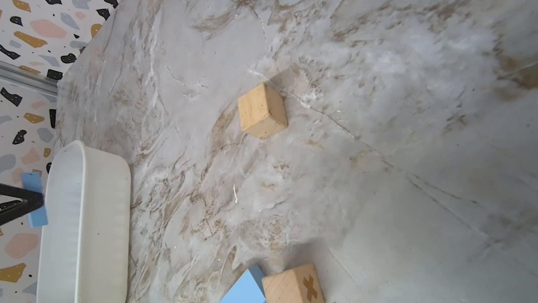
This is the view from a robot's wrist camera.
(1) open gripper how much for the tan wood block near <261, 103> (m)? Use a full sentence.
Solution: The breadth of the tan wood block near <261, 103> is about 0.039 metres.
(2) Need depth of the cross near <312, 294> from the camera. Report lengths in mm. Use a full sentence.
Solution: From where the picture was taken, the cross near <312, 294> is about 171 millimetres away.
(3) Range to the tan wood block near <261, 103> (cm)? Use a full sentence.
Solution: The tan wood block near <261, 103> has a depth from the camera of 19.5 centimetres.
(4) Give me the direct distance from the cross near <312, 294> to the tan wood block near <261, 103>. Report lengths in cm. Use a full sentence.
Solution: The distance of the cross near <312, 294> from the tan wood block near <261, 103> is about 13.9 centimetres.
